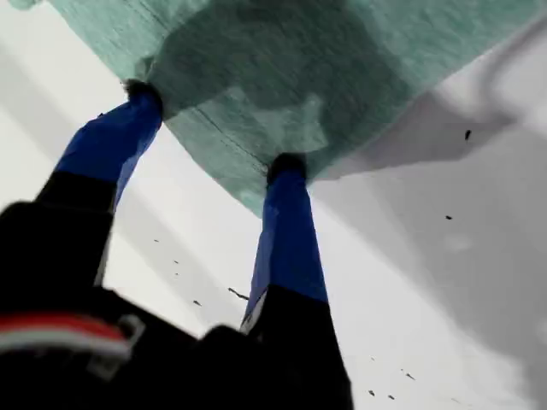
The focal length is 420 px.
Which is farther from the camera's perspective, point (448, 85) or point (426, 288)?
point (426, 288)

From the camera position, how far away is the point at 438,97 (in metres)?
0.121

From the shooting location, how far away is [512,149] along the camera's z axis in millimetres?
117

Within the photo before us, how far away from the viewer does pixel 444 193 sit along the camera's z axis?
0.135 metres

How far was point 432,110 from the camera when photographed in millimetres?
124

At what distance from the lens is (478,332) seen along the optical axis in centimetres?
16.8

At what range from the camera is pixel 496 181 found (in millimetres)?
124

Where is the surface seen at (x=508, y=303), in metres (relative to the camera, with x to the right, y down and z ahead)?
(0.086, 0.036, 0.153)

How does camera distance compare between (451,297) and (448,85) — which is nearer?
(448,85)

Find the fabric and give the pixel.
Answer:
(342, 69)

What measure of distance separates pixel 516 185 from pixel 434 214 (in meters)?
0.027

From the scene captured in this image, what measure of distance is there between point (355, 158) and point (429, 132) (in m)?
0.025

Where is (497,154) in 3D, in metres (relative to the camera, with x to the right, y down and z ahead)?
(0.064, -0.014, 0.120)

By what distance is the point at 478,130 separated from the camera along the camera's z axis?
0.121 m

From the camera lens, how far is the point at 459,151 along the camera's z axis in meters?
0.128

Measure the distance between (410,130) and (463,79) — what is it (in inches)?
0.81

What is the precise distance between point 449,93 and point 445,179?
27 millimetres
